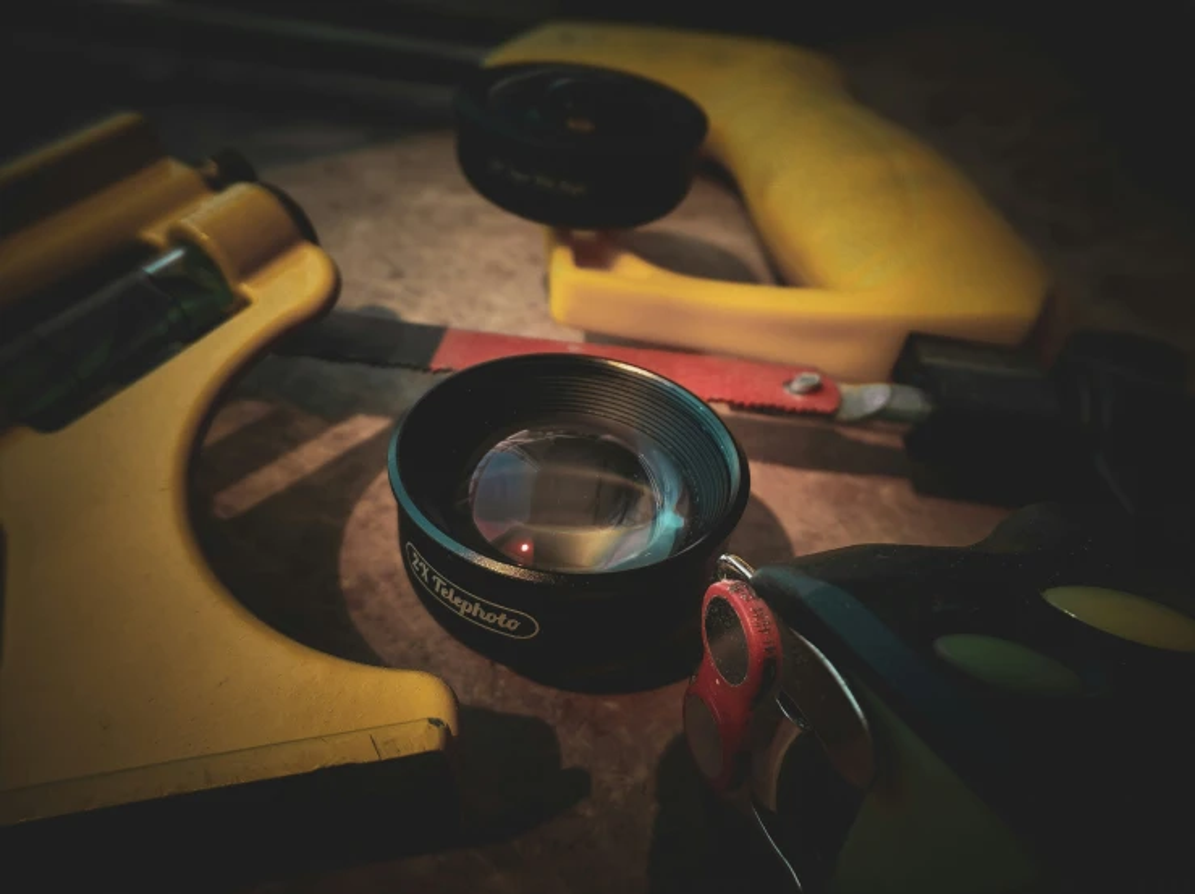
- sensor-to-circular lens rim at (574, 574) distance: 8.8 cm
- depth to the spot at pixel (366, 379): 14.6 cm
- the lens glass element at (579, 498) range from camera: 11.2 cm
